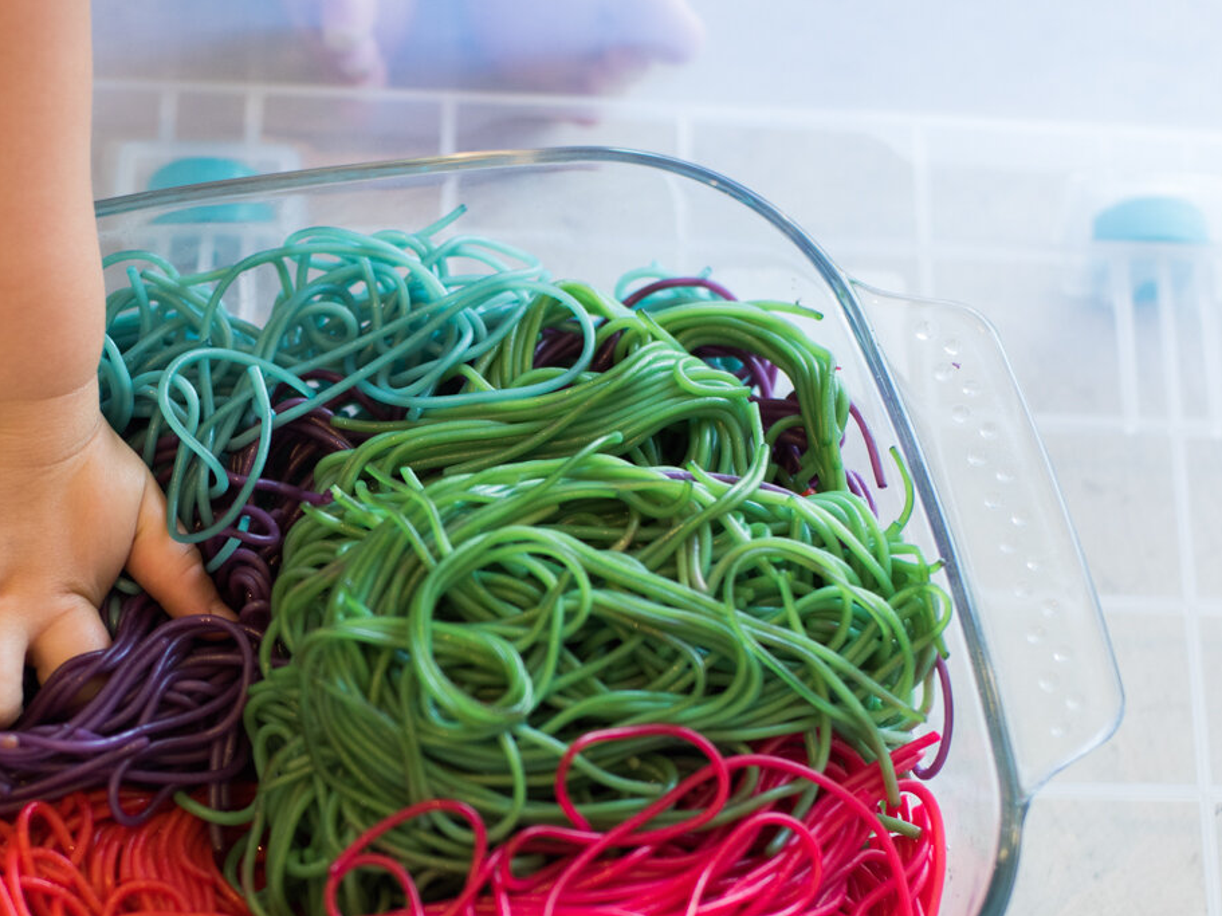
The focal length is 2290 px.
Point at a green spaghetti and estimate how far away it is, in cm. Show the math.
Location: (560, 653)
Opposite edges: (254, 723), (928, 570)
Size in the image = sqrt((928 - 254)^2 + (723 - 570)^2) = 691 px
Actual size: about 14.6 cm
Depth = focal length * actual size / size in the image = 2290 * 14.6 / 691 = 48.4 cm
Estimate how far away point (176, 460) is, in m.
0.52
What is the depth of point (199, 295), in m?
0.53
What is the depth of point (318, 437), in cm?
52.3
